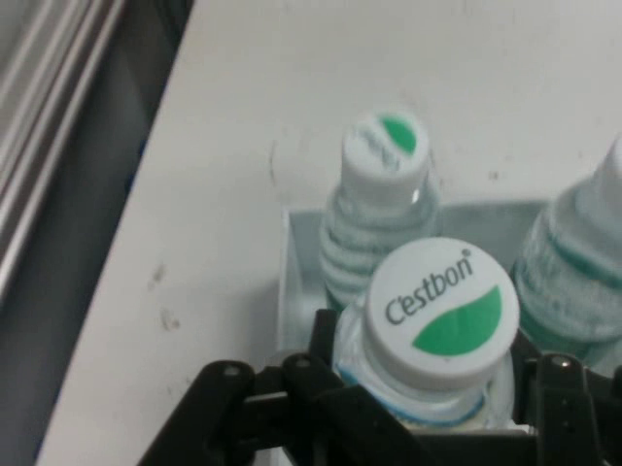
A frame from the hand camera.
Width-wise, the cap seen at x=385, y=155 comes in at 1.4in.
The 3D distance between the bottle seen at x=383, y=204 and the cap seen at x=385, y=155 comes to 1.0in.
